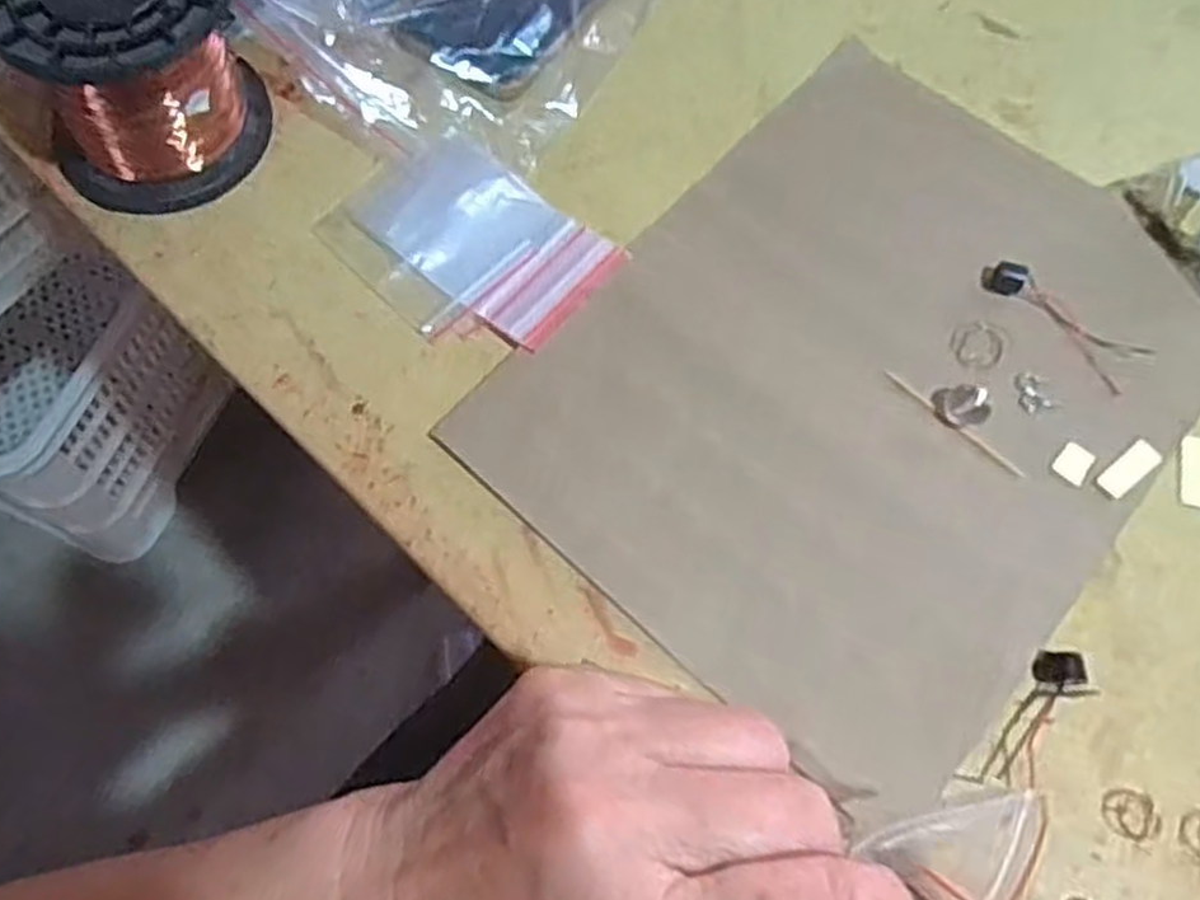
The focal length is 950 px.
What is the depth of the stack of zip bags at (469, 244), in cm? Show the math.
Endpoints: (386, 166), (558, 327)
Physical span: about 9.9 cm
Span in the image = sqrt((558 - 386)^2 + (327 - 166)^2) = 236 px
Distance = focal length * physical span / span in the image = 950 * 9.9 / 236 = 39.9 cm
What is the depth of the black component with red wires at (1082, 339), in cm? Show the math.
Endpoints: (981, 272), (1121, 390)
Physical span: about 7.2 cm
Span in the image = sqrt((1121 - 981)^2 + (390 - 272)^2) = 183 px
Distance = focal length * physical span / span in the image = 950 * 7.2 / 183 = 37.4 cm
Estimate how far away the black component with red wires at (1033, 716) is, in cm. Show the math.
Endpoints: (1079, 651), (993, 783)
Physical span: about 5.1 cm
Span in the image = sqrt((1079 - 993)^2 + (783 - 651)^2) = 158 px
Distance = focal length * physical span / span in the image = 950 * 5.1 / 158 = 30.7 cm
